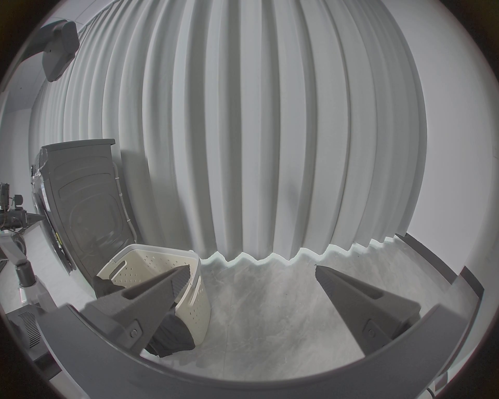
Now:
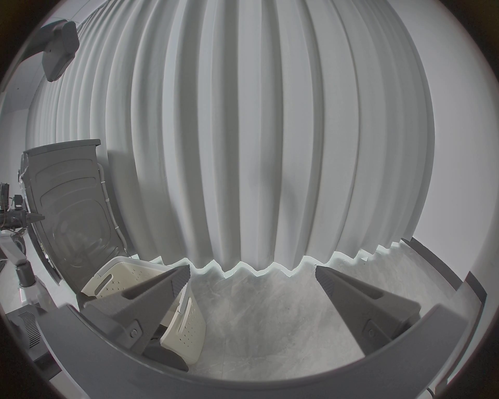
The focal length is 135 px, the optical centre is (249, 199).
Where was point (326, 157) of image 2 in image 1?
[319, 157]
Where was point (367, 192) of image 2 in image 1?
[358, 188]
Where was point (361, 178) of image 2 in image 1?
[352, 175]
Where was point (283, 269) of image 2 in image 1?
[281, 259]
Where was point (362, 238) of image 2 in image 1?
[355, 231]
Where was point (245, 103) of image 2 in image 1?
[247, 110]
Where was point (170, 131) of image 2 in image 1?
[181, 134]
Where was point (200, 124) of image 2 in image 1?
[207, 127]
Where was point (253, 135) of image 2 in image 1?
[253, 138]
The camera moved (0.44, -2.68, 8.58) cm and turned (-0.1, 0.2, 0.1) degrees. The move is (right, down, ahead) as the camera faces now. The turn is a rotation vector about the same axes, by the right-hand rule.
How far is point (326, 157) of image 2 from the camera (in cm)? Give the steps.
Match in image 1: (319, 157)
Lens distortion: too large to triangulate
Estimated depth: about 60.8 cm
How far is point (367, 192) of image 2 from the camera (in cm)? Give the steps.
Match in image 1: (358, 188)
Lens distortion: too large to triangulate
Estimated depth: about 62.2 cm
